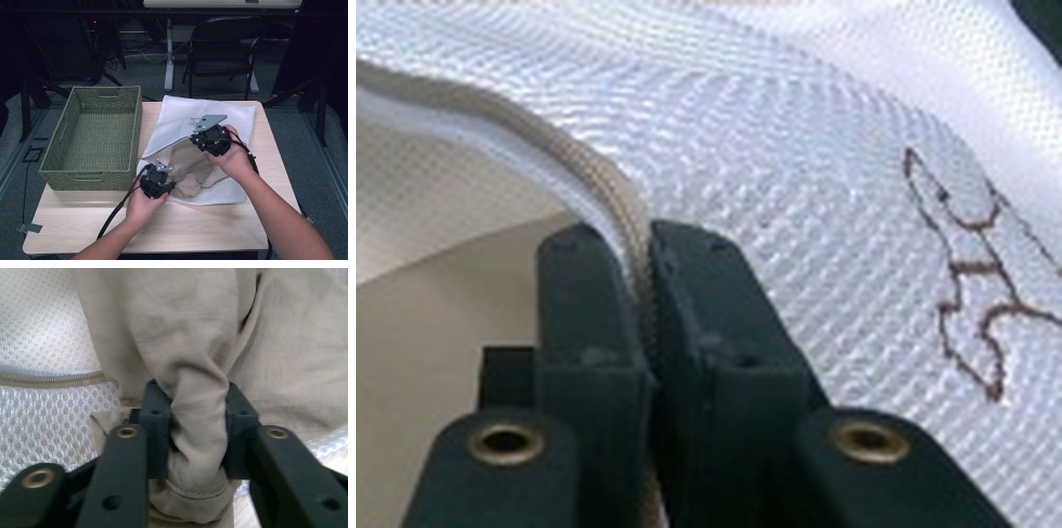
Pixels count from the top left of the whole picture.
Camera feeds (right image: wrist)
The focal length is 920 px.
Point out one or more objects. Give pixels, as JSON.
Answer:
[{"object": "zipper", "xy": [586, 188]}, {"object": "laundry bag", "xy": [924, 158]}]

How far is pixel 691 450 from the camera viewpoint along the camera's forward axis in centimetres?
7.9

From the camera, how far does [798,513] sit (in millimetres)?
71

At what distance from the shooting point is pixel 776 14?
39.7 centimetres

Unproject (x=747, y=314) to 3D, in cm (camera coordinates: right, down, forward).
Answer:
(0.3, 0.5, 8.7)

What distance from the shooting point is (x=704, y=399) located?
77mm

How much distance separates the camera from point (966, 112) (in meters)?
0.40

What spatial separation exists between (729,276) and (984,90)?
0.34 m

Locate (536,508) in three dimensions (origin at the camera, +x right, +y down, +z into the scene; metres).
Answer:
(-0.012, 0.017, 0.063)

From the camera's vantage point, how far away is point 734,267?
0.10m

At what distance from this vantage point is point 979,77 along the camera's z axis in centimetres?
40.5

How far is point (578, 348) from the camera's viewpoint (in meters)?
0.08
